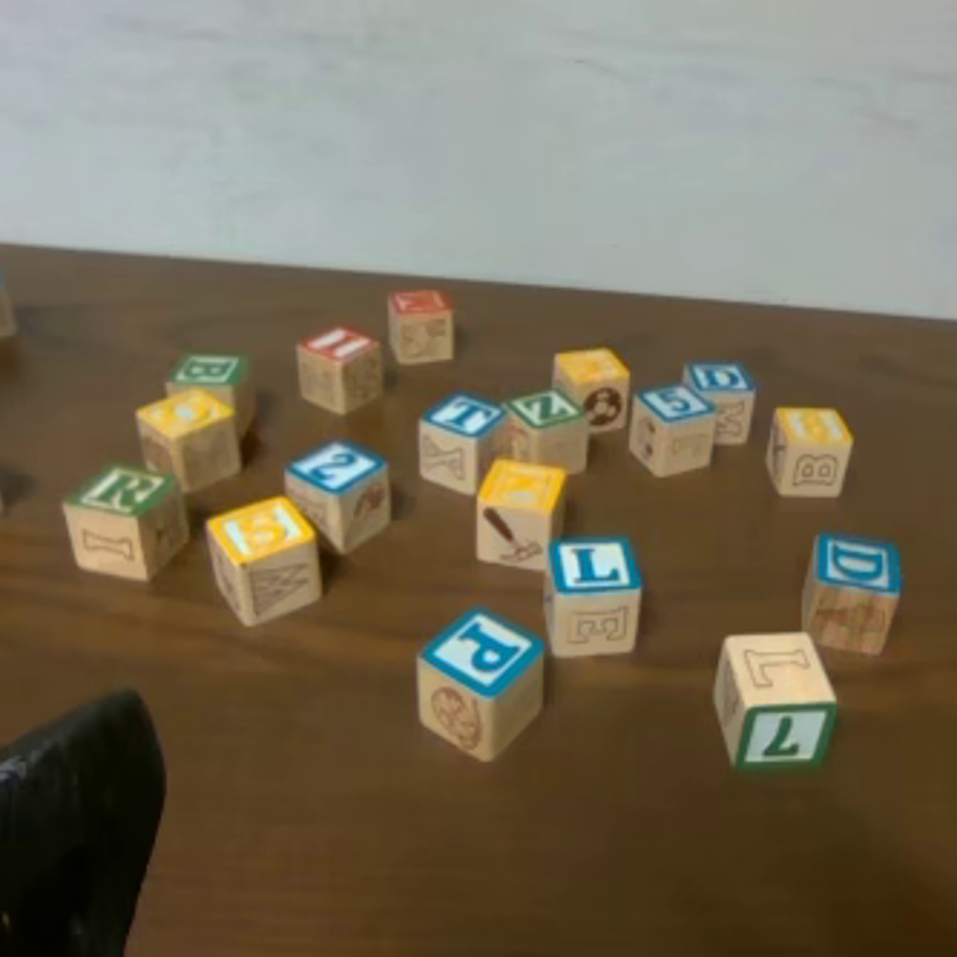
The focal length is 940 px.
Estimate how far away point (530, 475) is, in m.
0.371
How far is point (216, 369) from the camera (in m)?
0.429
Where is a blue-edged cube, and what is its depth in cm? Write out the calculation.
Location: (593, 579)
Endpoints: (592, 538), (592, 653)
Size in the image = 653 − 538 = 115 px
Real size ≈ 4.1 cm
Distance = focal length × real size ÷ size in the image = 940 × 4.1 ÷ 115 = 33.5 cm
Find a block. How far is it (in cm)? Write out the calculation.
Location: (487, 656)
Endpoints: (445, 736), (515, 627)
Size in the image = √((515 − 445)² + (736 − 627)²) = 130 px
Real size ≈ 4.0 cm
Distance = focal length × real size ÷ size in the image = 940 × 4.0 ÷ 130 = 28.9 cm
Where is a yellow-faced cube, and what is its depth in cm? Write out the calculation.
Location: (262, 538)
Endpoints: (247, 508), (286, 613)
Size in the image = √((286 − 247)² + (613 − 508)²) = 112 px
Real size ≈ 4.1 cm
Distance = focal length × real size ÷ size in the image = 940 × 4.1 ÷ 112 = 34.4 cm
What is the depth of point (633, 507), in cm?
41.7
